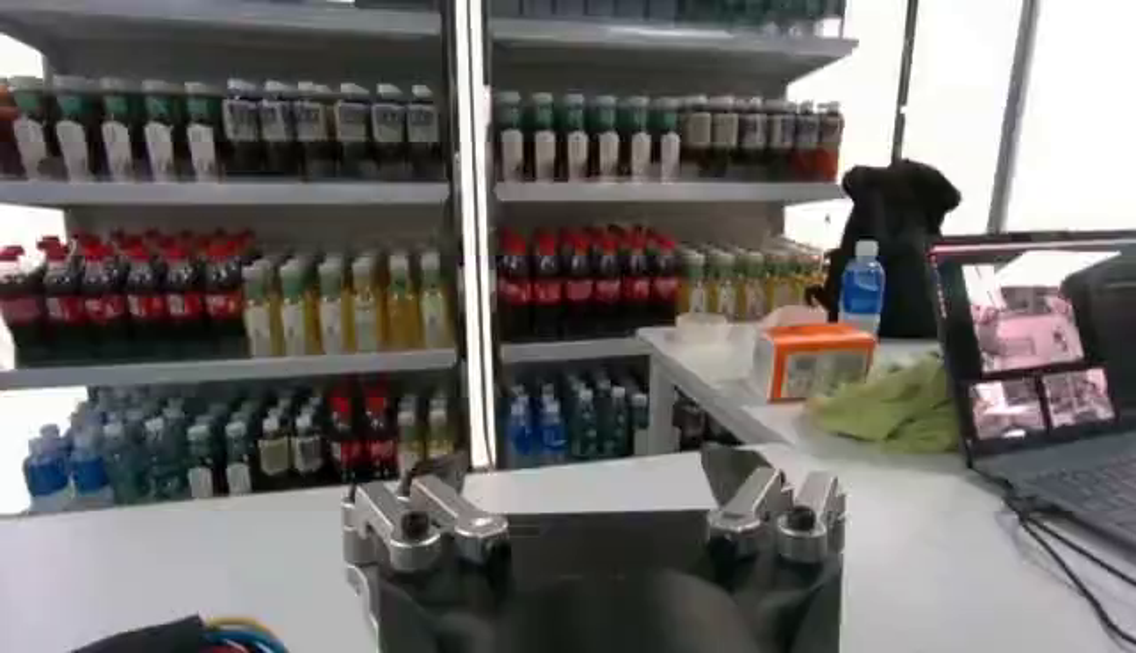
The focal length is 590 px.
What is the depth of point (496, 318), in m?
1.229
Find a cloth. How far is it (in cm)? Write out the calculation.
Pixel: (893, 409)
Edge pixels: (870, 374), (892, 449)
Size in pixels = sqrt((892 - 870)^2 + (449 - 374)^2) = 78 px
Actual size: about 8.9 cm
Distance = focal length * actual size / size in pixels = 590 * 8.9 / 78 = 67.3 cm
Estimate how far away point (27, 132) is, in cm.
109.4
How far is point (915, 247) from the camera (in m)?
1.134
